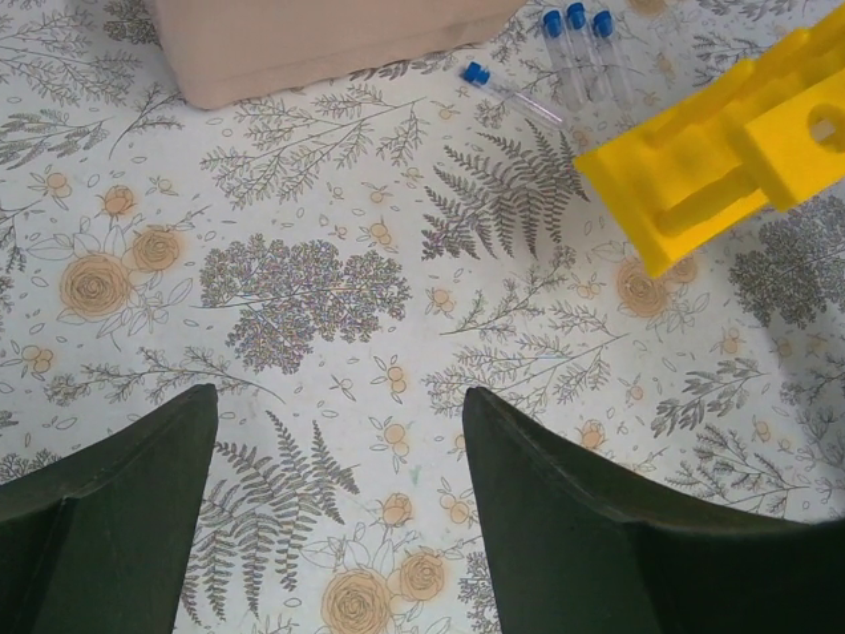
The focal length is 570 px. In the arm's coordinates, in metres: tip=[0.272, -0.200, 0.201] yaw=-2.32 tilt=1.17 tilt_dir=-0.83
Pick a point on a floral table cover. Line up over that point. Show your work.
Floral table cover: at (75, 246)
Where the gripper would land: (281, 451)
Offset right in the picture ~ -0.128 m
Offset up in the picture ~ 0.117 m
Picture right, in the arm's axes = (cos(yaw), sin(yaw)) = (cos(-2.32), sin(-2.32)) = (-0.681, -0.732)
Picture up, in the arm's axes = (-sin(yaw), cos(yaw)) = (0.732, -0.681)
Move = offset right * picture right + offset up * picture up = -0.128 * (-0.681, -0.732) + 0.117 * (0.732, -0.681) = (0.173, 0.014) m
New position = tip + move = (0.272, -0.200) + (0.173, 0.014) = (0.445, -0.186) m
Distance to move = sqrt(0.173**2 + 0.014**2) = 0.174 m
Lined up to begin with (within 0.02 m)? 0.174 >= 0.02, so no
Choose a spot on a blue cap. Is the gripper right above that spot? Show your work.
Blue cap: at (556, 29)
Where the gripper would land: (281, 451)
Offset right in the picture ~ 0.201 m
Offset up in the picture ~ 0.327 m
Picture right, in the arm's axes = (cos(yaw), sin(yaw)) = (cos(-2.32), sin(-2.32)) = (-0.681, -0.732)
Picture up, in the arm's axes = (-sin(yaw), cos(yaw)) = (0.732, -0.681)
Move = offset right * picture right + offset up * picture up = 0.201 * (-0.681, -0.732) + 0.327 * (0.732, -0.681) = (0.102, -0.370) m
New position = tip + move = (0.272, -0.200) + (0.102, -0.370) = (0.374, -0.570) m
Distance to move = sqrt(0.102**2 + (-0.370)**2) = 0.384 m
Lined up (within 0.02 m)? 0.384 >= 0.02, so no
